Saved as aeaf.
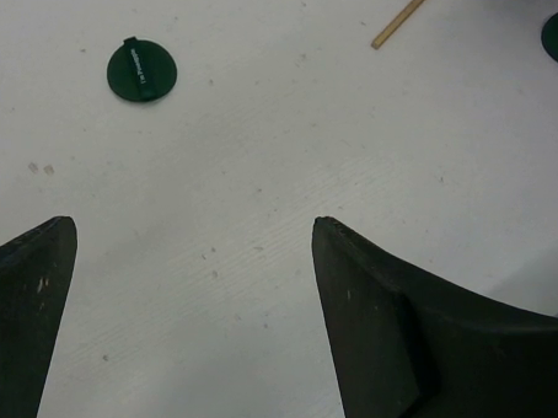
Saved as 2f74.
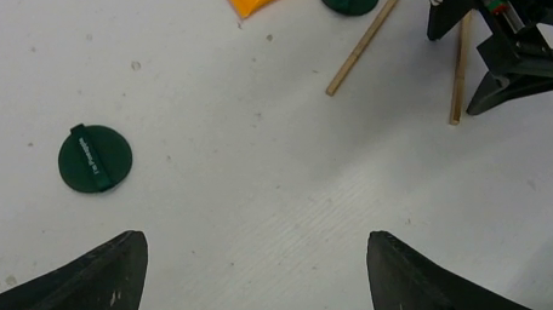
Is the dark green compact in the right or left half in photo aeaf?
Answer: left
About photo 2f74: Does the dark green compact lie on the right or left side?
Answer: left
